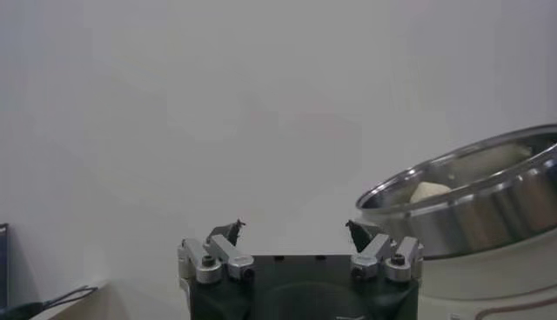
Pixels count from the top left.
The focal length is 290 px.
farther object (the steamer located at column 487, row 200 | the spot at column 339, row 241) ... the spot at column 339, row 241
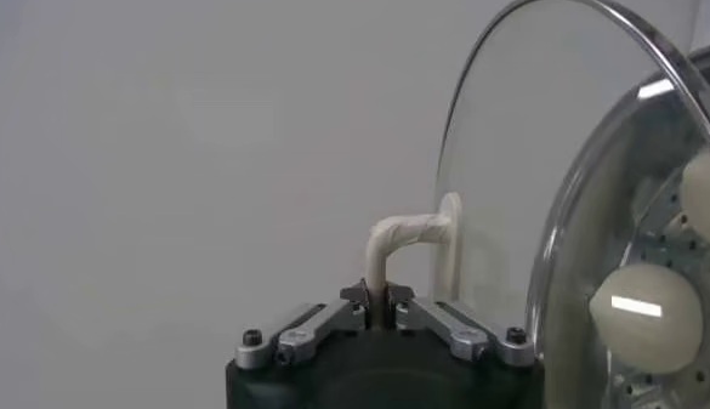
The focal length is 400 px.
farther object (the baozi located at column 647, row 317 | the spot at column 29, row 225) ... the spot at column 29, row 225
